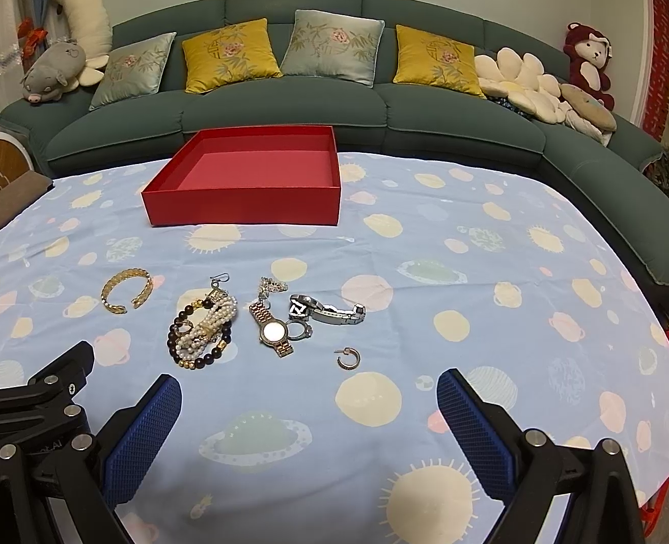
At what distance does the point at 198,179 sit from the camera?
0.439m

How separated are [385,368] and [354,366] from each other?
0.081 feet

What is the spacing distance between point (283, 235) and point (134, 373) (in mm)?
213

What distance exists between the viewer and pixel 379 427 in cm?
19.5

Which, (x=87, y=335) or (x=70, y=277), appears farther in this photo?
(x=70, y=277)

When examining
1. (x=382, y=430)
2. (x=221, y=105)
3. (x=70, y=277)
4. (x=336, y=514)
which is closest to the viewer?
(x=336, y=514)

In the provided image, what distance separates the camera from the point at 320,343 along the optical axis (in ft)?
0.804

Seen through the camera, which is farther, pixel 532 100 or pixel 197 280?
pixel 532 100

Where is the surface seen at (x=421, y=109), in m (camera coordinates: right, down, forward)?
(0.314, -0.565, 0.961)

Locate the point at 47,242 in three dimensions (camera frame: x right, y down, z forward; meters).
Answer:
(-0.424, -0.049, 0.319)

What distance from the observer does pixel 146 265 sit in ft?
0.974

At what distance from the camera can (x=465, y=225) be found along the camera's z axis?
385 millimetres

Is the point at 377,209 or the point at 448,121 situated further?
the point at 448,121

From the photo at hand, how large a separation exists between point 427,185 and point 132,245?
0.425 metres

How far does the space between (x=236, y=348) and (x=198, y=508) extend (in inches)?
5.05

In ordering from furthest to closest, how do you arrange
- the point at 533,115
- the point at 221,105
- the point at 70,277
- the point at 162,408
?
1. the point at 533,115
2. the point at 221,105
3. the point at 70,277
4. the point at 162,408

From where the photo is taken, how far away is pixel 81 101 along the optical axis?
99.3 centimetres

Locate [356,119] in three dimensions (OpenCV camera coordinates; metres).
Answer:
(0.080, -0.504, 0.951)

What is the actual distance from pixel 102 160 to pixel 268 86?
711mm

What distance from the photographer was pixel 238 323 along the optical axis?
254mm

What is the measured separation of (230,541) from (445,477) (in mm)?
143

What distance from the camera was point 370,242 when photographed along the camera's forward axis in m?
0.342

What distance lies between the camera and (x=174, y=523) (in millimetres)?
128
